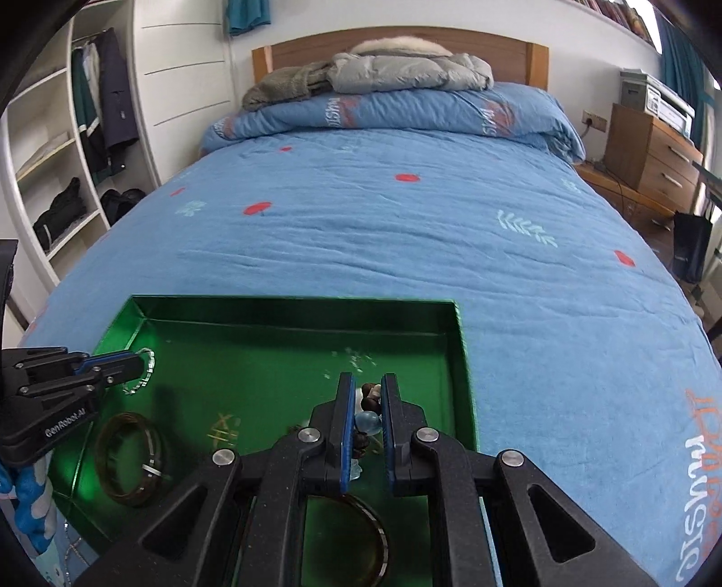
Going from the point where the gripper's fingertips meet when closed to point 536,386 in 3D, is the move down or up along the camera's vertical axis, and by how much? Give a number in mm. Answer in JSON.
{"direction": "down", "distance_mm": 19}

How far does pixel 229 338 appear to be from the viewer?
0.203 meters

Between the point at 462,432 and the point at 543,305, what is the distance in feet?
0.528

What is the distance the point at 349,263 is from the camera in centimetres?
27.2

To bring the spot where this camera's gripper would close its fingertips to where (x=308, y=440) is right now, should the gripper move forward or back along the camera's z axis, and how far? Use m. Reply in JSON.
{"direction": "back", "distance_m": 0.054}

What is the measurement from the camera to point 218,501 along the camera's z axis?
0.157 feet

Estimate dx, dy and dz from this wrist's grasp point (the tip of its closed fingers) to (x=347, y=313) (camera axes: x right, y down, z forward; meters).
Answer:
(-0.015, -0.033, 0.063)

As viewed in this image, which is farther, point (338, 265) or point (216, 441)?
point (338, 265)

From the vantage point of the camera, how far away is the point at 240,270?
0.272 m

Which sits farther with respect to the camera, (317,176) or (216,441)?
(317,176)

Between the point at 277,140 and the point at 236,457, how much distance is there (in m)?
1.005

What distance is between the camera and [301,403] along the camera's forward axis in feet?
0.545

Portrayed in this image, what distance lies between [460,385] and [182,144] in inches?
63.44

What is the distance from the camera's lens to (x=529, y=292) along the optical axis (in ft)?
0.776

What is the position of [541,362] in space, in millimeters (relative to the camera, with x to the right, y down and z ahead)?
(133, 41, 180)

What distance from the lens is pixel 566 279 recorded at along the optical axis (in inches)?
9.81

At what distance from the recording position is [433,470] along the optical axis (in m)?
0.068

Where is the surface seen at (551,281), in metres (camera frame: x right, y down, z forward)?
(0.194, -0.029, 0.248)

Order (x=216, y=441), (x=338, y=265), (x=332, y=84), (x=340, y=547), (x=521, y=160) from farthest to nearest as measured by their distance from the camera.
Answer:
(x=332, y=84) > (x=521, y=160) > (x=338, y=265) > (x=216, y=441) > (x=340, y=547)

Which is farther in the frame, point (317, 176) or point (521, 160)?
point (521, 160)

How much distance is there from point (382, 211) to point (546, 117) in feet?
2.882

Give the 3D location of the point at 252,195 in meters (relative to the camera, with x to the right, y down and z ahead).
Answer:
(-0.200, -0.196, 0.428)

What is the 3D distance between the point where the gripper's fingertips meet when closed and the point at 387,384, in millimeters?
22

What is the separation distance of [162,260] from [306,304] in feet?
0.916

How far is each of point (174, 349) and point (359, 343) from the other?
0.532ft

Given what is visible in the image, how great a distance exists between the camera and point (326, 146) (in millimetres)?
660

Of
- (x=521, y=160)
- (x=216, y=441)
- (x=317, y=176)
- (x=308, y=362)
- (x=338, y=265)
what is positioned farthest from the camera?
(x=521, y=160)
